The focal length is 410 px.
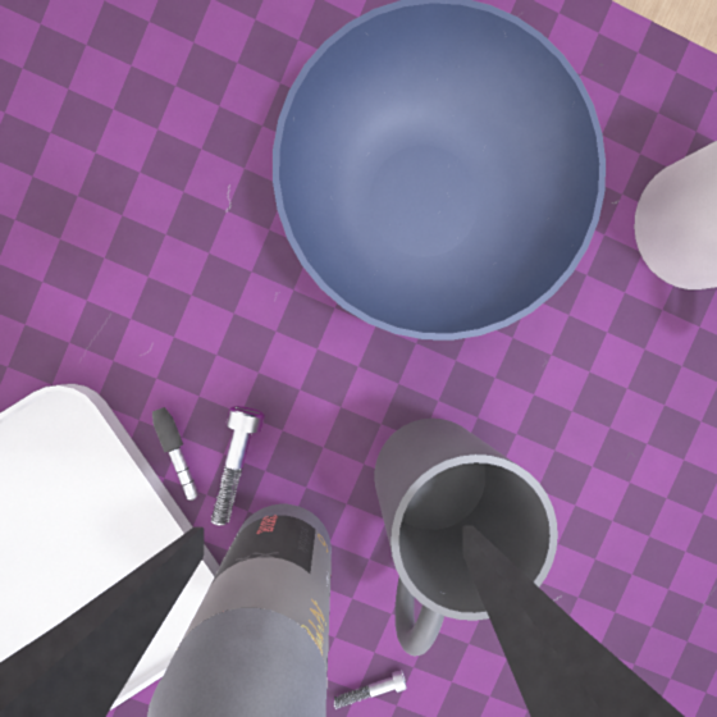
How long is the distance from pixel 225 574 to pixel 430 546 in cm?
10.4

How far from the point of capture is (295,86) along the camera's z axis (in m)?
0.181

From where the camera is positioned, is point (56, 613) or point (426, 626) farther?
point (56, 613)

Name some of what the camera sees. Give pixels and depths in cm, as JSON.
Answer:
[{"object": "bottle", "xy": [257, 626], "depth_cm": 13.4}, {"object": "bowl", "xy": [438, 168], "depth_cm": 22.5}, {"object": "tray", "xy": [81, 521], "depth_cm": 22.5}, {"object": "plug", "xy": [174, 450], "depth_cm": 22.1}, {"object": "mug", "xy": [444, 516], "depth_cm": 23.4}, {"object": "bolt", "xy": [242, 429], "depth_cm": 21.1}]

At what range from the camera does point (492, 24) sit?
18.8 centimetres

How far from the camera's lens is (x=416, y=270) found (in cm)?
22.6

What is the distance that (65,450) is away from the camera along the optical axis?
0.223m

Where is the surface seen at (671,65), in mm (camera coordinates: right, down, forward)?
(179, -168, 233)

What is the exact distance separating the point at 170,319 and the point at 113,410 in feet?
0.197

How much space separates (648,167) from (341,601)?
308 mm

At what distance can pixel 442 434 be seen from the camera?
0.195 metres

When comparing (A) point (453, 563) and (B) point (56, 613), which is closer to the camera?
(A) point (453, 563)

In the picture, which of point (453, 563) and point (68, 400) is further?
point (68, 400)

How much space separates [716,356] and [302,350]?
245 mm

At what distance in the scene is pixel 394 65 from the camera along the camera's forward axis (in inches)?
8.05

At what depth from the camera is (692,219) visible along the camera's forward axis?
7.82 inches

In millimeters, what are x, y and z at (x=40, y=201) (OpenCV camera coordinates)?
(-172, -85, 220)

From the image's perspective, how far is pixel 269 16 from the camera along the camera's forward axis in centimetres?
22.1
